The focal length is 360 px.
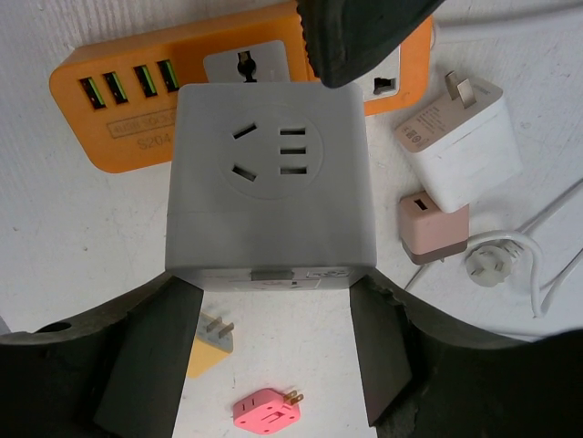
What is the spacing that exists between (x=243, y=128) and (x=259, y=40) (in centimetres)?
6.3

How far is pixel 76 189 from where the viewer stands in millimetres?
198

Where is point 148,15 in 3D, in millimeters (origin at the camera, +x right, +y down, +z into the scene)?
(-63, -92, 155)

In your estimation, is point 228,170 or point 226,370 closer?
point 228,170

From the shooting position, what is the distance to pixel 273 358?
339 mm

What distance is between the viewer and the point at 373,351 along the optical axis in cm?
10.3

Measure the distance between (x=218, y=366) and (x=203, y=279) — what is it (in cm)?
25.3

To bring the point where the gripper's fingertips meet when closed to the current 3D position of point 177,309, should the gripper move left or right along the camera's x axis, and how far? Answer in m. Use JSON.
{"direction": "left", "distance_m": 0.029}

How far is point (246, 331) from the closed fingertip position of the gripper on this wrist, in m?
0.177

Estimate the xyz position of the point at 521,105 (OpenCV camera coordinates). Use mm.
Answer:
(141, -73, 217)

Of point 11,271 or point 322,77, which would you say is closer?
point 322,77

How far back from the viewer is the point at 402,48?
0.153 m

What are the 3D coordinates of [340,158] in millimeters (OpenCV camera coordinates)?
(13, -18, 97)

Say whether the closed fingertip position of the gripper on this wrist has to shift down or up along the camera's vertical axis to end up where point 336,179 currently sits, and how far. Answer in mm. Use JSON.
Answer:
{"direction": "up", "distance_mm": 29}

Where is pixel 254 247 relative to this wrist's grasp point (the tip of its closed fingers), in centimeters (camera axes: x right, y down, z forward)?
(-0.3, -1.0, -5.6)

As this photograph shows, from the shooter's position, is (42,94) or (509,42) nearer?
(42,94)

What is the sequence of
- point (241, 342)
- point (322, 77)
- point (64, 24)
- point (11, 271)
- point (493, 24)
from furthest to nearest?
point (241, 342) → point (11, 271) → point (493, 24) → point (64, 24) → point (322, 77)

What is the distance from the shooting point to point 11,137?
0.175m

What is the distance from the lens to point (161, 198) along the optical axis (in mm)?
212

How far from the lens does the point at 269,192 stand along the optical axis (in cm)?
9.6

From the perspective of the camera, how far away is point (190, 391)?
1.148 ft

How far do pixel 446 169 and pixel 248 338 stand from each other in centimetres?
21.4

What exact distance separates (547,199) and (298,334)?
232 mm

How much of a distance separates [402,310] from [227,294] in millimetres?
203

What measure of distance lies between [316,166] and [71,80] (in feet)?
0.359

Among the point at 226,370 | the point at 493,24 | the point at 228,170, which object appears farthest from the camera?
the point at 226,370

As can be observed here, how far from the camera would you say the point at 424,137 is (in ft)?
0.629
